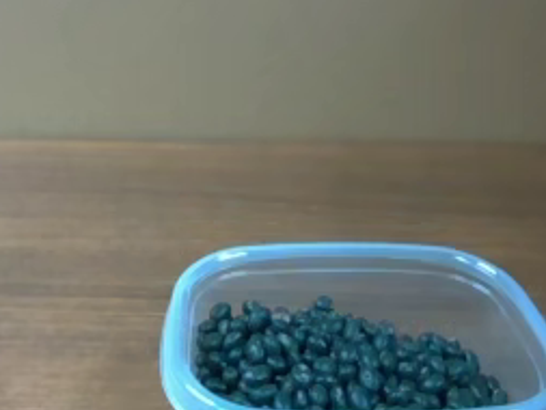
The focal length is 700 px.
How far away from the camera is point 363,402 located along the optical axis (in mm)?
285

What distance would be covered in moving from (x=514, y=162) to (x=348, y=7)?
19.9 centimetres

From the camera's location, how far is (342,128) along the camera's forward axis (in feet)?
2.12

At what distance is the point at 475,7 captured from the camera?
597mm

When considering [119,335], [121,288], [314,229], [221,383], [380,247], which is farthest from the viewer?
[314,229]

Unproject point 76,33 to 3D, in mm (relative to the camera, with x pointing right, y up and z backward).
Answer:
(-168, 147, -582)

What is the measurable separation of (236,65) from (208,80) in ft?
0.09

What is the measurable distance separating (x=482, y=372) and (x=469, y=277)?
4.4 cm

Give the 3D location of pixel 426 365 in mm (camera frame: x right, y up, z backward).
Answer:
(67, -70, -317)

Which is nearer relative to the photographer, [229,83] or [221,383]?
[221,383]

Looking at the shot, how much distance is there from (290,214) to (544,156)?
26.4 cm

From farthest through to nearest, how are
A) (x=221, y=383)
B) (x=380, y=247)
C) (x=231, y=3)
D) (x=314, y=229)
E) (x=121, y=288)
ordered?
(x=231, y=3) > (x=314, y=229) > (x=121, y=288) > (x=380, y=247) > (x=221, y=383)

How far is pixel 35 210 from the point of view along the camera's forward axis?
50.9 cm

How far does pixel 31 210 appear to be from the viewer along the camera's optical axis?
1.671 ft

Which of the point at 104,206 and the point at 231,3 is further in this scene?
the point at 231,3

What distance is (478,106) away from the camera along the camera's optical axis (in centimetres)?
64.5

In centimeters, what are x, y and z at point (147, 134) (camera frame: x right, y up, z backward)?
(-11.5, 6.5, -63.4)

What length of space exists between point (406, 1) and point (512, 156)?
0.17m

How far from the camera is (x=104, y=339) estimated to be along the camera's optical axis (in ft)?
1.28

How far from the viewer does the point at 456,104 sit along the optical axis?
642 millimetres

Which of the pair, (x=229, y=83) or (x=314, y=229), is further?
(x=229, y=83)

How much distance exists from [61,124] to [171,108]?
0.10 meters

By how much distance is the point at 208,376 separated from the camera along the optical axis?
11.76 inches
